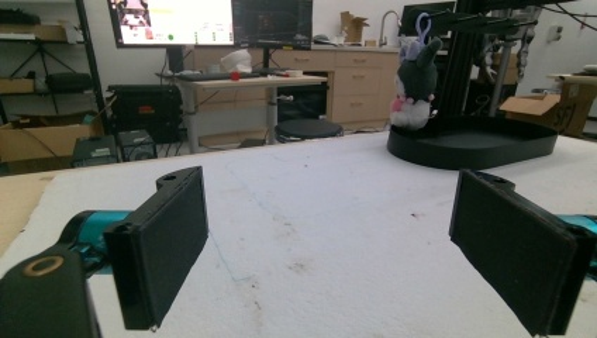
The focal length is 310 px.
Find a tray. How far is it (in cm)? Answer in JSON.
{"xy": [452, 137], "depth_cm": 55.5}
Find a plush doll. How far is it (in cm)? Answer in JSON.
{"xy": [411, 114], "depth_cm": 45.6}
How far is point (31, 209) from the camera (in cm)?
30.3
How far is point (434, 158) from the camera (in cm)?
39.9
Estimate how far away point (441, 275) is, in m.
0.210
